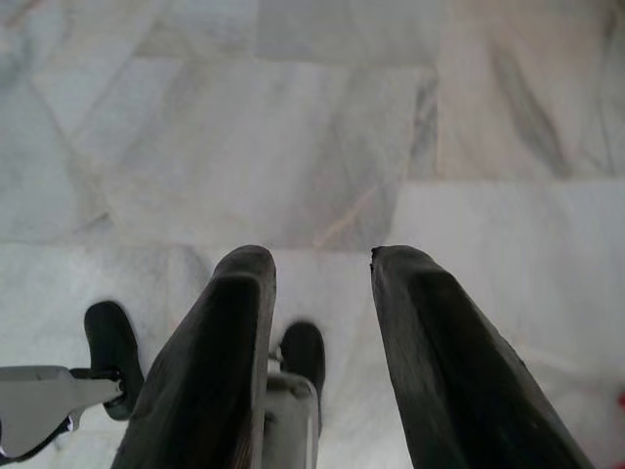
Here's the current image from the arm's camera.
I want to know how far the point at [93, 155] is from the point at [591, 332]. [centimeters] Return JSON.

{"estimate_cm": 89.0}

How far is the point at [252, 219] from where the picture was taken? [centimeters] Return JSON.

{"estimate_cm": 66.0}

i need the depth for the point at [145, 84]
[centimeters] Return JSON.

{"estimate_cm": 68.1}

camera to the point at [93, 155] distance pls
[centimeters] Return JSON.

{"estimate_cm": 67.5}

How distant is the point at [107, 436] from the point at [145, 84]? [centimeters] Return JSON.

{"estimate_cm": 59.8}

